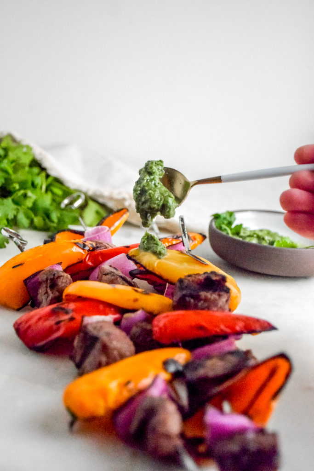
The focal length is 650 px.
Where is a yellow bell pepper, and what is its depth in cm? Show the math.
Pixel: (117, 381)
Edges: (66, 407), (187, 350)
Size in pixels = √((187 − 66)² + (407 − 350)²) = 134 px
Actual size ≈ 7.7 cm
Distance from the camera = focal length × actual size ÷ size in pixels = 650 × 7.7 ÷ 134 = 37.4 cm
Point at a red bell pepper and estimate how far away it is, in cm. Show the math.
Pixel: (203, 325)
Edges: (152, 326), (273, 325)
Size in pixels = √((273 − 152)² + (326 − 325)²) = 121 px
Actual size ≈ 7.9 cm
Distance from the camera = focal length × actual size ÷ size in pixels = 650 × 7.9 ÷ 121 = 42.4 cm
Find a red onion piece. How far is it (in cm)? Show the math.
Pixel: (134, 404)
Edges: (116, 430), (163, 378)
Size in pixels = √((163 − 116)² + (430 − 378)²) = 70 px
Actual size ≈ 4.0 cm
Distance from the camera = focal length × actual size ÷ size in pixels = 650 × 4.0 ÷ 70 = 37.1 cm
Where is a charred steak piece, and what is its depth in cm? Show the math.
Pixel: (213, 375)
Edges: (188, 393), (249, 350)
Size in pixels = √((249 − 188)² + (393 − 350)²) = 75 px
Actual size ≈ 4.3 cm
Distance from the camera = focal length × actual size ÷ size in pixels = 650 × 4.3 ÷ 75 = 37.3 cm
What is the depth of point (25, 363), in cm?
44.3
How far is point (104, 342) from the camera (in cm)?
40.6
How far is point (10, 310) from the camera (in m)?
0.52
